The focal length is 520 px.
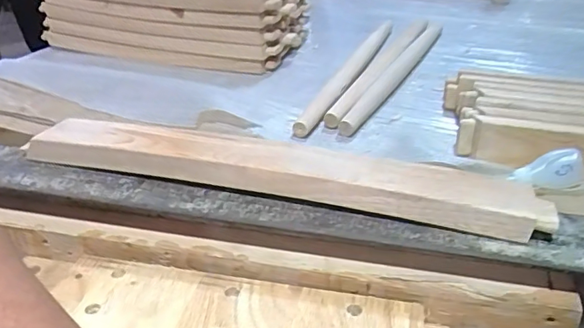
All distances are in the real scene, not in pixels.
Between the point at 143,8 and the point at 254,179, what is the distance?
1.672 feet

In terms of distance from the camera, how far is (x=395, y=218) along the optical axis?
0.343 m

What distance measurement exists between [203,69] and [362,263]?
500mm

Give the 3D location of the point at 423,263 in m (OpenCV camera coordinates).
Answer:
(0.087, 0.066, 0.348)

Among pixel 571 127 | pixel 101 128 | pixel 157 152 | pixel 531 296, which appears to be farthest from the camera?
pixel 571 127

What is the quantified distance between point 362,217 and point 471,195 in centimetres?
7.1

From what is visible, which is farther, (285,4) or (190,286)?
(285,4)

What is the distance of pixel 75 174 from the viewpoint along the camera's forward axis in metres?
0.403

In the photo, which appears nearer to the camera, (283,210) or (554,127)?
(283,210)

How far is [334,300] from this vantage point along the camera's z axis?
0.335m

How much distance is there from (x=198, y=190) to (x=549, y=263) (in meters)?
0.235

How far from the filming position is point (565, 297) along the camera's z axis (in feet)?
1.044

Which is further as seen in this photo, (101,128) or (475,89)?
(475,89)

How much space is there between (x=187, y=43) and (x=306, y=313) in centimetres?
54.3

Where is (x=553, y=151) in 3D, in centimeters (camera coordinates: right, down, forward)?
(24.0, -1.1, 48.3)

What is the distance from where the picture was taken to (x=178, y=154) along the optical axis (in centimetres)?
38.2

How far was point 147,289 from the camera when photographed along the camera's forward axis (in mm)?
347

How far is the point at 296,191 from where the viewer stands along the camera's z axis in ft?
1.169

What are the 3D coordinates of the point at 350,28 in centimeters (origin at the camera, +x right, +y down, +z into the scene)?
(10.2, -23.7, 91.9)

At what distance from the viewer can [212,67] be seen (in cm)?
76.8

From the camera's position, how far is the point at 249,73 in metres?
0.749

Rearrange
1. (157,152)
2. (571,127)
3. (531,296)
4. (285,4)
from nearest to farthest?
(531,296), (157,152), (571,127), (285,4)

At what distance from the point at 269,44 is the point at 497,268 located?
49.1cm
